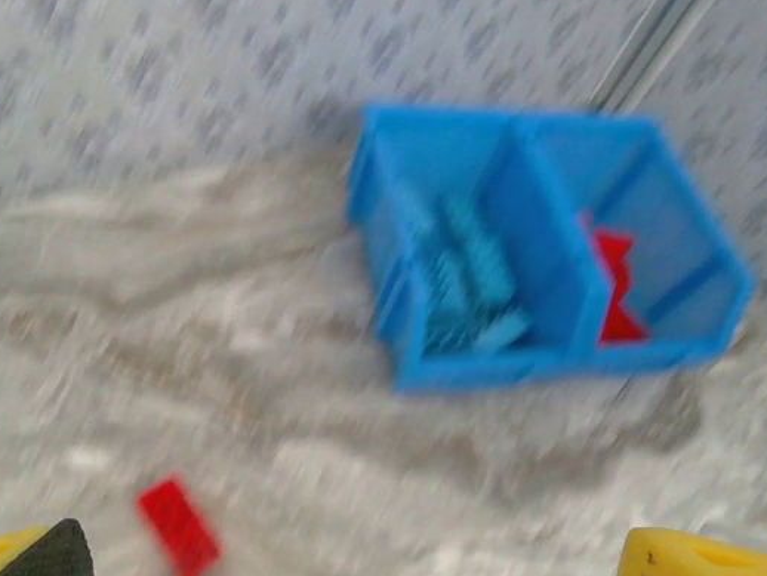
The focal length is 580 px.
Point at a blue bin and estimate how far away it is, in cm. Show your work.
Pixel: (535, 171)
Edge pixels: (366, 248), (732, 248)
Apparent size = 732 - 366 = 366 px
Actual size ~ 31.7 cm
Depth = focal length * actual size / apparent size = 580 * 31.7 / 366 = 50.2 cm
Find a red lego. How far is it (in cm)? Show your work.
Pixel: (193, 548)
Edge pixels: (155, 487), (204, 567)
Apparent size = sqrt((204 - 155)**2 + (567 - 487)**2) = 94 px
Actual size ~ 6.3 cm
Depth = focal length * actual size / apparent size = 580 * 6.3 / 94 = 38.9 cm
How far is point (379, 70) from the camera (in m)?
0.586
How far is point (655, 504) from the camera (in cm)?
48.7
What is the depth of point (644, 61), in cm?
71.9
